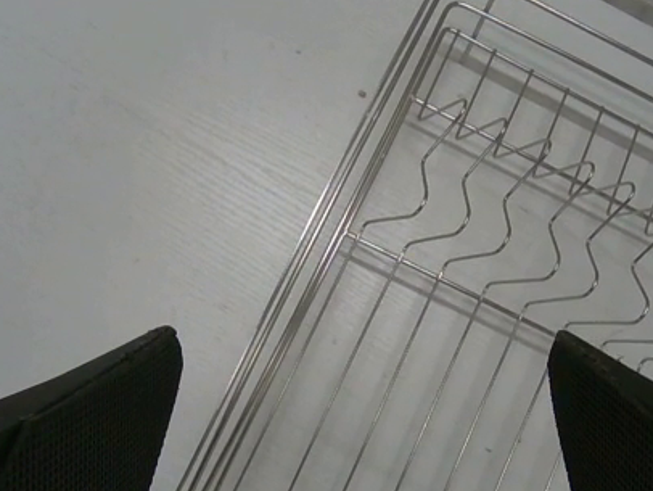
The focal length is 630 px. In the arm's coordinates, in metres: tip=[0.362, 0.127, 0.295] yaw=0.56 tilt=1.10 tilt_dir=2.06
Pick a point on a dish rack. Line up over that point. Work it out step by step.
Dish rack: pixel (558, 168)
Where the gripper would land: (323, 386)
Offset right in the image ≈ 0.168 m
Offset up in the image ≈ 0.160 m
Image right, in the arm's axes = (cos(yaw), sin(yaw)) = (cos(0.56), sin(0.56)) = (0.847, 0.531)
Image up, in the arm's axes = (-sin(yaw), cos(yaw)) = (-0.531, 0.847)
Move = offset right × image right + offset up × image up = 0.168 × (0.847, 0.531) + 0.160 × (-0.531, 0.847) = (0.057, 0.225) m
Goal = tip + move = (0.362, 0.127) + (0.057, 0.225) = (0.419, 0.352) m
Distance to move = √(0.057² + 0.225²) = 0.232 m
Already lined up (within 0.02 m)? 0.232 ≥ 0.02, so no
